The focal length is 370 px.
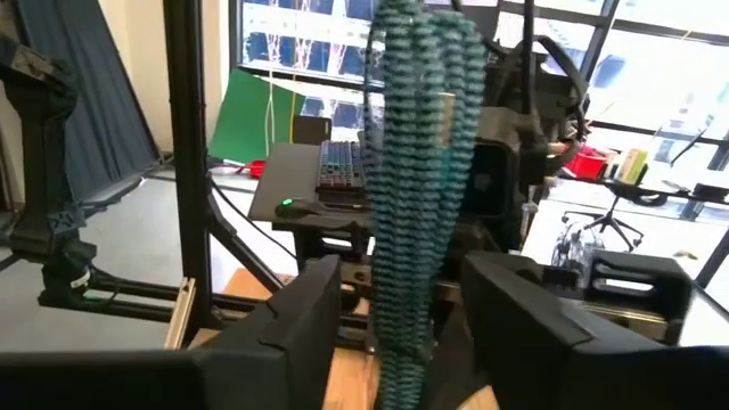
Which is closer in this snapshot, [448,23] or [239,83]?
[448,23]

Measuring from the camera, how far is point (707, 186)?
217.2cm

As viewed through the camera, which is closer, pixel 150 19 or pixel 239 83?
pixel 150 19

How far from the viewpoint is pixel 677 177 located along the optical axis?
7.503 ft

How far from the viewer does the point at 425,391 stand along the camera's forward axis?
13.0 centimetres

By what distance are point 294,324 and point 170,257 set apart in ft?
8.223

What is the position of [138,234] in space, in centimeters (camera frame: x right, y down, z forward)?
(-154.5, 19.1, 242.3)

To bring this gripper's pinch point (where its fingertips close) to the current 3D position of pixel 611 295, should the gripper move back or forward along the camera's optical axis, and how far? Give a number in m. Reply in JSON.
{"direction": "forward", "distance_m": 0.052}

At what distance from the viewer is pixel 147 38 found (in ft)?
9.595

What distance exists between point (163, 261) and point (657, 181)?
9.866 feet

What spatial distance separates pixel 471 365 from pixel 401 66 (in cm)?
11.3

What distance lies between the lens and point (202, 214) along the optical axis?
1.861 ft

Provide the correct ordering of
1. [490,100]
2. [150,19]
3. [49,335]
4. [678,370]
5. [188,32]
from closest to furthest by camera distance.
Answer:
[678,370] → [490,100] → [188,32] → [49,335] → [150,19]

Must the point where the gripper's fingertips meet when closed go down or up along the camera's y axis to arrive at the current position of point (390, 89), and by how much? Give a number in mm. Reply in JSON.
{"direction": "up", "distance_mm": 48}

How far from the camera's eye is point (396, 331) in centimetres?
12.0

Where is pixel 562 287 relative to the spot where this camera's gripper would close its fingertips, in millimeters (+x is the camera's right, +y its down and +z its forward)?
(77, 19, 59)

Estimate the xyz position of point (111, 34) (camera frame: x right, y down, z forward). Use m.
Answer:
(-1.900, -1.242, 2.657)

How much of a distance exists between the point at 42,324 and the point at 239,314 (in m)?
1.608

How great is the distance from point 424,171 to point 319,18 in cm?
358.7

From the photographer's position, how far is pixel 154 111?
3.171m

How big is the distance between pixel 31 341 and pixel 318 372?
2.153 metres

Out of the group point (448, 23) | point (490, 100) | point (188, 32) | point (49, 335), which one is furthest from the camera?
point (49, 335)

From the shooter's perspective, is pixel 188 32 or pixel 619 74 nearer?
pixel 188 32

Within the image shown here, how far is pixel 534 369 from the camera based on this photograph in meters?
0.068

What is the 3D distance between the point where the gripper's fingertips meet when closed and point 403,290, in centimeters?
1.0

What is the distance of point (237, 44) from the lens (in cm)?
338.7

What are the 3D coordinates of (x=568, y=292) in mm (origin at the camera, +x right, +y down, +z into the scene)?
(90, 40, 168)
